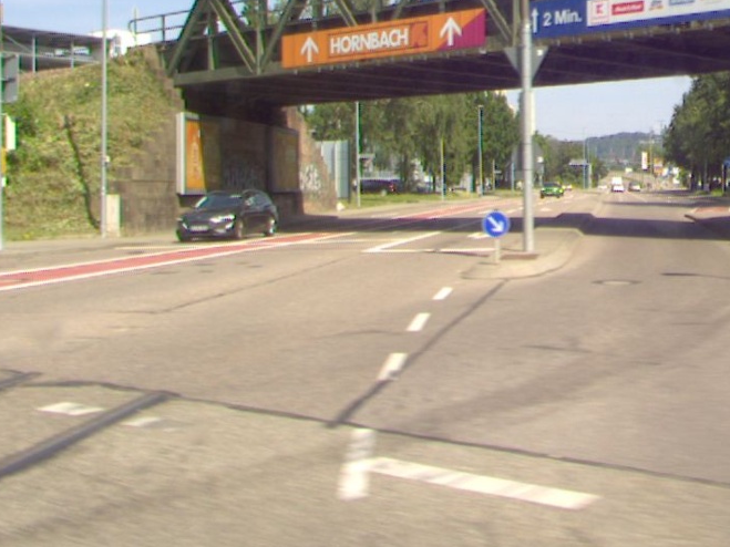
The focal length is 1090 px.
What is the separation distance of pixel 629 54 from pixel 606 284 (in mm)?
18301

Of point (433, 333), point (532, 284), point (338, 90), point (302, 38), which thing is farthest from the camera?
point (338, 90)

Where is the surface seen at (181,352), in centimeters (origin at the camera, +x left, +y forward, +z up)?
(159, 1053, -67)

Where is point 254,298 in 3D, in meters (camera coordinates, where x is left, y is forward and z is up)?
(1.44, 15.56, -0.31)

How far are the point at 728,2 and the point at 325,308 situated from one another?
15.3 meters

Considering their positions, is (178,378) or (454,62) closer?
(178,378)

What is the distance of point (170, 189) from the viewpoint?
40.0m

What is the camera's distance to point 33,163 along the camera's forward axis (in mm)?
37897

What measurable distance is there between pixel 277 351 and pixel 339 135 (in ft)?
228

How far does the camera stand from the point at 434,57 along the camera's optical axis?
3217 centimetres

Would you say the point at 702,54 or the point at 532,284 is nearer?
the point at 532,284

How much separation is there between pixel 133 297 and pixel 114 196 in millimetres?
20434

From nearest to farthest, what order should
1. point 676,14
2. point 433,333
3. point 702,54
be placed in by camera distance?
point 433,333
point 676,14
point 702,54

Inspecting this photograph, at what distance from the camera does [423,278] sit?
1792 cm

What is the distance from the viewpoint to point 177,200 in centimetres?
4053

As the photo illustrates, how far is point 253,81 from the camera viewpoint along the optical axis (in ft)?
137

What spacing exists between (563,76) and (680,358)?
32102mm

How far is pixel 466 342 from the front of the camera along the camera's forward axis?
35.1 feet

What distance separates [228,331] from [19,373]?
103 inches

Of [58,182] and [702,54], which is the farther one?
[58,182]

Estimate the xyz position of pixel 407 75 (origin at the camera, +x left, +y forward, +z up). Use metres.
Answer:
(-1.55, 38.98, 6.78)

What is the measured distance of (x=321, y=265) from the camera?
21.2 meters

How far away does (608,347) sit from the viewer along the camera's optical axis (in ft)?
33.0
